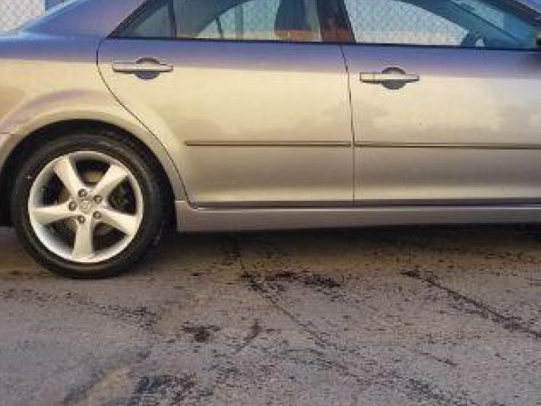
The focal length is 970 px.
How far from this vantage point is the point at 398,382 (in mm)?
3321

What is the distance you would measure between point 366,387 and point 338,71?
167cm

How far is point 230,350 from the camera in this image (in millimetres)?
3710

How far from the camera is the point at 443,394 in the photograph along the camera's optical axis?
10.5 feet

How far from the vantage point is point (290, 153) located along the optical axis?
446 centimetres

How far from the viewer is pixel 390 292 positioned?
4.35m

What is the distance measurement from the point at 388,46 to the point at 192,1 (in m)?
0.95

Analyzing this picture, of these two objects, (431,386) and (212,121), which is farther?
(212,121)

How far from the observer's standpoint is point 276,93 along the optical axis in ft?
14.5

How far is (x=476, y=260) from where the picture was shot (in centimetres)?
481

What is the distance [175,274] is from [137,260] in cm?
20

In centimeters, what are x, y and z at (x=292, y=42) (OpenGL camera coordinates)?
(10, 75, -451)

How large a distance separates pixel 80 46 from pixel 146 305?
48.0 inches

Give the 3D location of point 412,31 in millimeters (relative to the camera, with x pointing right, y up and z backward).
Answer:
(684, 825, -4607)

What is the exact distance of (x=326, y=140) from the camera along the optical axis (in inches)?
175

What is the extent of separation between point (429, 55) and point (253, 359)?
5.63 feet

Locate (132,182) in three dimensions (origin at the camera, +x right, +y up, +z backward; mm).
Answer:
(-630, 95, -4555)

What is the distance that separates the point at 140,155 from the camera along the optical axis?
179 inches

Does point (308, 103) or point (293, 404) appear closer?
point (293, 404)

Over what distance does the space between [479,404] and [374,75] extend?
1789 mm
